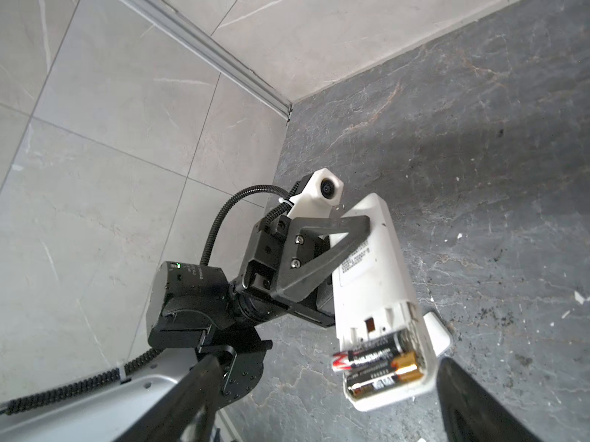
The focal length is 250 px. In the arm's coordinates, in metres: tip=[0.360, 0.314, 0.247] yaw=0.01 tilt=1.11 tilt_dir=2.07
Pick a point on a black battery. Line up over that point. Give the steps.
Black battery: at (385, 347)
Going straight down, the gripper lands at: (378, 364)
Offset right in the image ≈ 0.004 m
Offset up in the image ≈ 0.007 m
Image right, in the arm's axes = (cos(yaw), sin(yaw)) = (cos(0.01), sin(0.01)) = (1.000, 0.010)
Image up, in the arm's axes = (-sin(yaw), cos(yaw)) = (-0.010, 1.000)
Move = offset right * image right + offset up * image up = 0.004 * (1.000, 0.010) + 0.007 * (-0.010, 1.000) = (0.004, 0.007) m
Goal = tip + move = (0.360, 0.314) + (0.004, 0.007) = (0.364, 0.321) m
Distance to move = sqrt(0.004^2 + 0.007^2) = 0.008 m
Lined up to begin with (within 0.02 m)? 0.008 < 0.02, so yes
